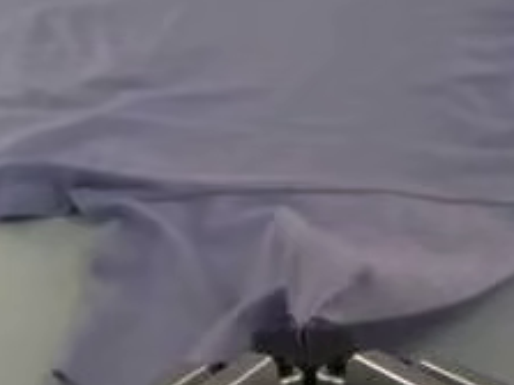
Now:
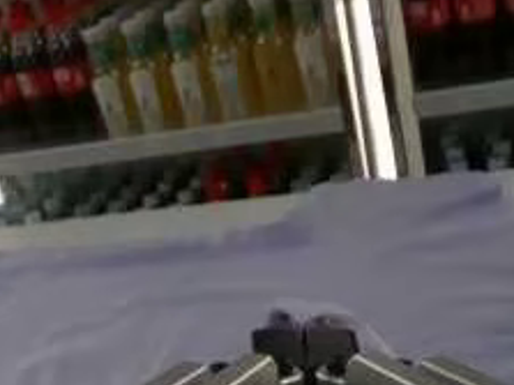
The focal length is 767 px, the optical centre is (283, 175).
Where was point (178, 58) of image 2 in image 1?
out of view
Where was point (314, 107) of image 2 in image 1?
out of view
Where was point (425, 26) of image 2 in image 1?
out of view
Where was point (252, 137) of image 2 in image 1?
out of view
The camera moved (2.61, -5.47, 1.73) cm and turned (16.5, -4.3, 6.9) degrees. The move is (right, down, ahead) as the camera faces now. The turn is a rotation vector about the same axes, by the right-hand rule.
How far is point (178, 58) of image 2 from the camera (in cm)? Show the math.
Same point in image 1: out of view, so can't triangulate
Depth ≈ 125.7 cm
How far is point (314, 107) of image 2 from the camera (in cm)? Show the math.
Same point in image 1: out of view, so can't triangulate
Depth ≈ 122.4 cm
